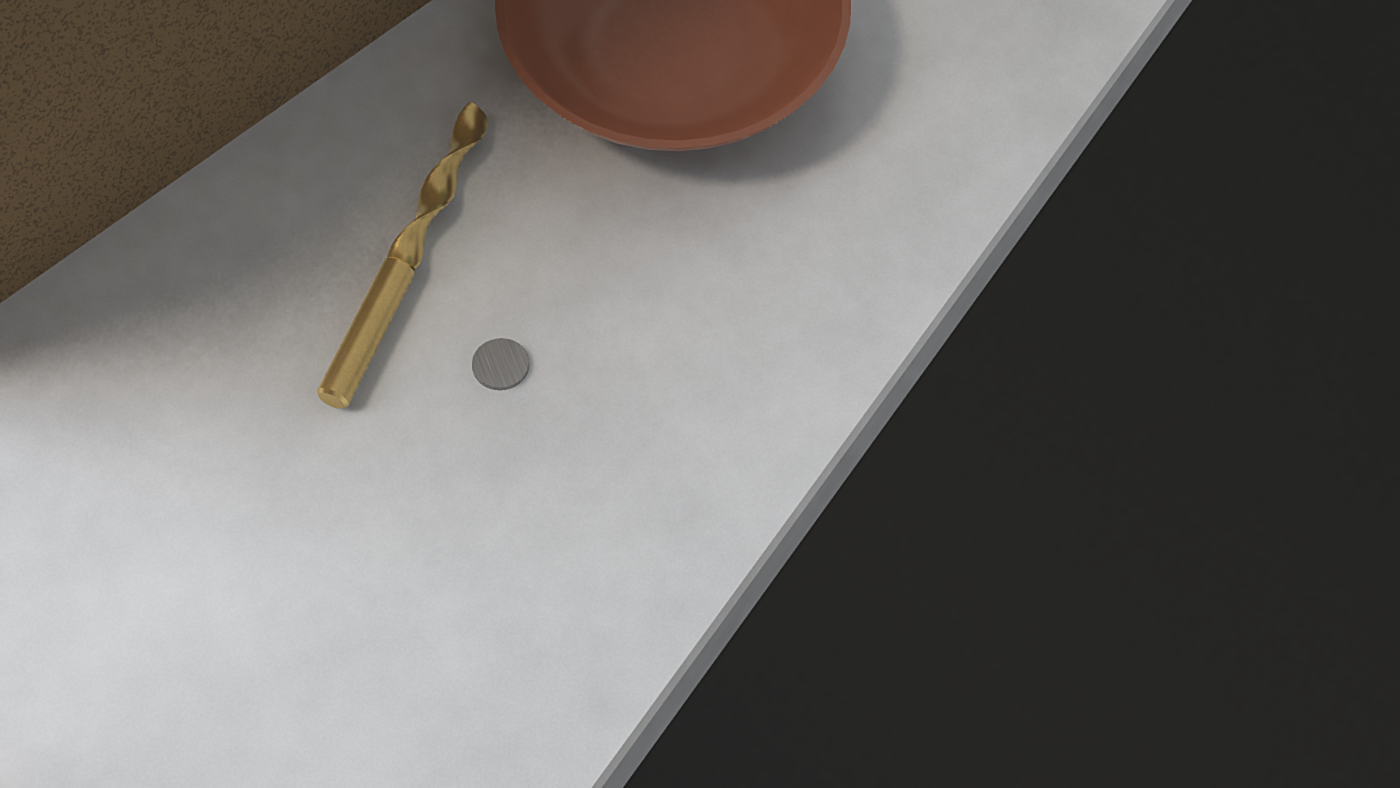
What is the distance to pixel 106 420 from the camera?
655 millimetres

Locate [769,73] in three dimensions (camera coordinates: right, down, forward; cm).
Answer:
(2.4, -11.1, 71.7)

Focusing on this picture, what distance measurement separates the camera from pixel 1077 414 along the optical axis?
166.7cm

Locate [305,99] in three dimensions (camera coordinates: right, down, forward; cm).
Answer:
(-13.6, -10.1, 71.6)

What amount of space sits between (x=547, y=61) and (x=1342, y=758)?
1.05 metres

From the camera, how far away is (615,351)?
67.0 cm

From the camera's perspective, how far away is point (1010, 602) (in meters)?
1.59

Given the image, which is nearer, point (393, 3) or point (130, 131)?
point (130, 131)

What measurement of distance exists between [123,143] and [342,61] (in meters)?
0.09

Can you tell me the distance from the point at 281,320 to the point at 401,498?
0.252 ft

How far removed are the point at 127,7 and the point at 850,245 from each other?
0.24 metres

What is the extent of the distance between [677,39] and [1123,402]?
1018 millimetres

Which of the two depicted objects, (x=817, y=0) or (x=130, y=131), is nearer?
(x=130, y=131)

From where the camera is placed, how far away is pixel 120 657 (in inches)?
24.33

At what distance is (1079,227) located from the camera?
1.75 metres

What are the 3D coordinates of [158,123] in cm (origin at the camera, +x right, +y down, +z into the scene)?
(-17.5, -8.7, 67.2)

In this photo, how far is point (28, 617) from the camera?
0.62 m

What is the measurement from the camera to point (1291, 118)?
1809 millimetres

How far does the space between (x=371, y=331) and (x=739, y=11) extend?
179mm

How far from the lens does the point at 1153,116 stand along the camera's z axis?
1807 millimetres
